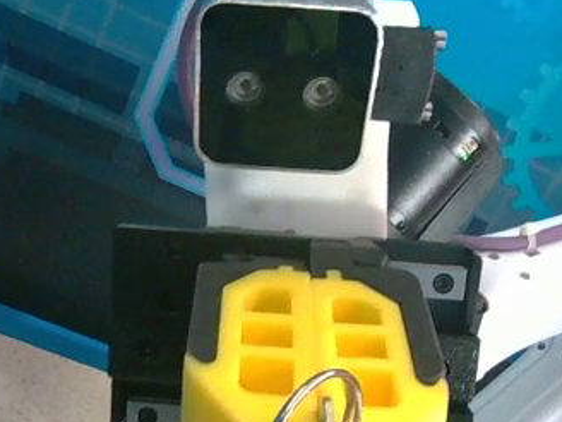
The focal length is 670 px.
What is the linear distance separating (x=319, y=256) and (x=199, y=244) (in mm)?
31

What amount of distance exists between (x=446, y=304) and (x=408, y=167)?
0.240 feet

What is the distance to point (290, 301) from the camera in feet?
0.468

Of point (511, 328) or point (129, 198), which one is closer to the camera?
point (511, 328)

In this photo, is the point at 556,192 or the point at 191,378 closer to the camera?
the point at 191,378

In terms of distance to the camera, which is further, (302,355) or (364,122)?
(364,122)

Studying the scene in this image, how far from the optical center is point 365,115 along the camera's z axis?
0.161m

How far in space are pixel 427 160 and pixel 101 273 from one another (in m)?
0.536

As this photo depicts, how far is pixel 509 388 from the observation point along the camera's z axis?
0.446 metres

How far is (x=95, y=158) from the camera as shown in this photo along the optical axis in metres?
0.671

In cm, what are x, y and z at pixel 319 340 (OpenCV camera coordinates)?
(0.8, 2.6, 13.1)

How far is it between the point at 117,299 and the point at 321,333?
6.2cm

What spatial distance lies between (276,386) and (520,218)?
25.63 inches

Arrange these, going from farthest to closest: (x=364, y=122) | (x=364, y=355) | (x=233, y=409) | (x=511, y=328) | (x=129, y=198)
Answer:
(x=129, y=198)
(x=511, y=328)
(x=364, y=122)
(x=364, y=355)
(x=233, y=409)

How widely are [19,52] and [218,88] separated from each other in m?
0.545

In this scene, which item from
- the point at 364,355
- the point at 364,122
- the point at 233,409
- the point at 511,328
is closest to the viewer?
the point at 233,409

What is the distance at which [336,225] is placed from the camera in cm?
18.9

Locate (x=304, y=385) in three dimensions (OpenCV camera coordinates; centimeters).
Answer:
(0.4, 2.9, 11.2)

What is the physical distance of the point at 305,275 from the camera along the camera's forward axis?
15.1 cm

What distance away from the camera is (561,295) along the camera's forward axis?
1.156ft

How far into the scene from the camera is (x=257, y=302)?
14.5cm

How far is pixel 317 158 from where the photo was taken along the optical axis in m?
0.166

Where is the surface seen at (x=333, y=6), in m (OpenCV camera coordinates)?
(0.011, -0.045, 0.148)
